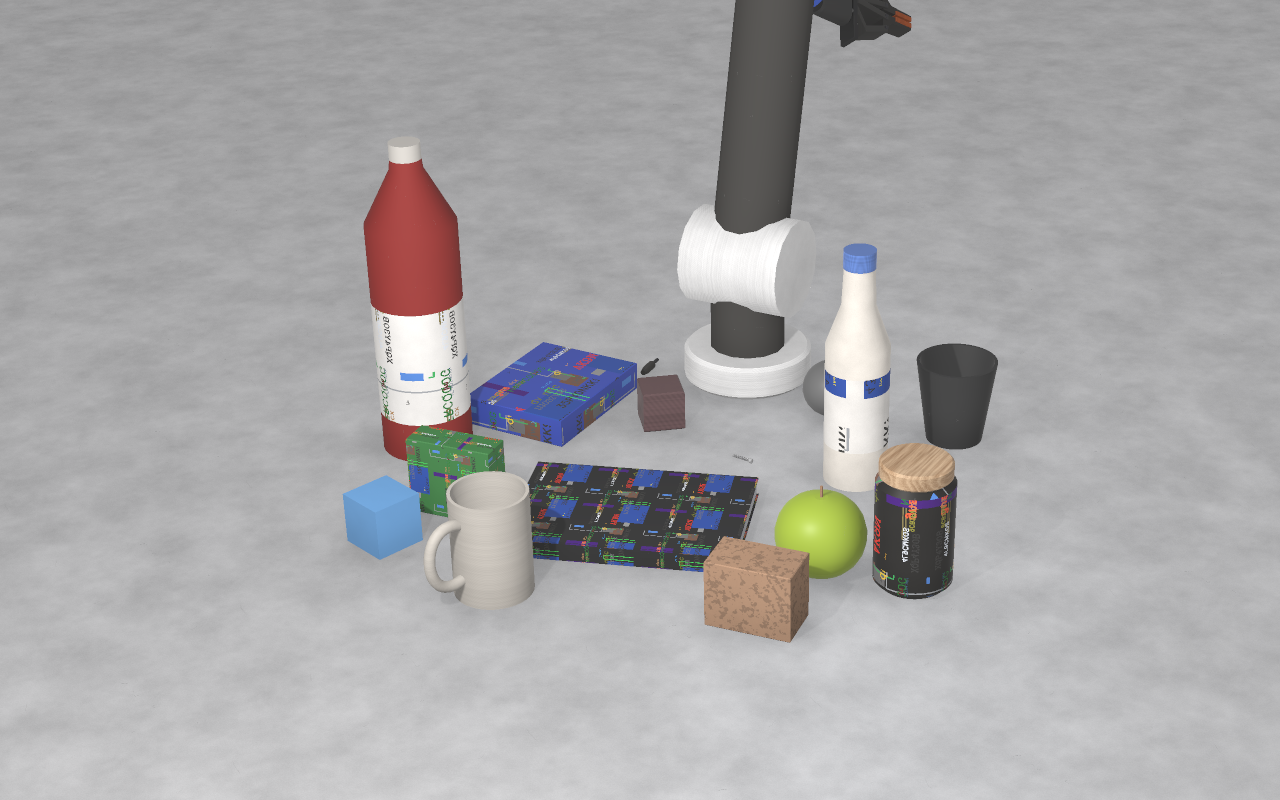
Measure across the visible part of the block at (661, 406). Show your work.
Physical span ≈ 5.5 cm
Endpoints: (659, 376), (663, 430)
Span in pixels = √((663 - 659)² + (430 - 376)²) = 54 px
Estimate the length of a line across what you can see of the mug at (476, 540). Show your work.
Physical span ≈ 11.6 cm
Endpoints: (473, 473), (481, 608)
Span in pixels = √((481 - 473)² + (608 - 473)²) = 135 px
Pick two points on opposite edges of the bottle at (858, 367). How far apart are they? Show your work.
Physical span ≈ 5.8 cm
Endpoints: (825, 366), (889, 368)
Span in pixels = √((889 - 825)² + (368 - 366)²) = 64 px
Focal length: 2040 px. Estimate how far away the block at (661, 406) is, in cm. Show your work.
Distance = focal length × physical span / span in pixels = 2040 × 5.5 / 54 = 207.8 cm
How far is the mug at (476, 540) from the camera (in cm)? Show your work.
Distance = focal length × physical span / span in pixels = 2040 × 11.6 / 135 = 175.3 cm
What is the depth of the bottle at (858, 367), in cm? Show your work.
Distance = focal length × physical span / span in pixels = 2040 × 5.8 / 64 = 184.9 cm
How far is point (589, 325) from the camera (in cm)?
224.5
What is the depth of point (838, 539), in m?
1.718
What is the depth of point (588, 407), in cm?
201.9
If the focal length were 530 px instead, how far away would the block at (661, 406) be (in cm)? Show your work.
Distance = focal length × physical span / span in pixels = 530 × 5.5 / 54 = 54.0 cm
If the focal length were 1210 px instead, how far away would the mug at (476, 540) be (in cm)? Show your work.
Distance = focal length × physical span / span in pixels = 1210 × 11.6 / 135 = 104.0 cm
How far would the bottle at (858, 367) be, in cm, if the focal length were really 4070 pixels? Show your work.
Distance = focal length × physical span / span in pixels = 4070 × 5.8 / 64 = 368.8 cm
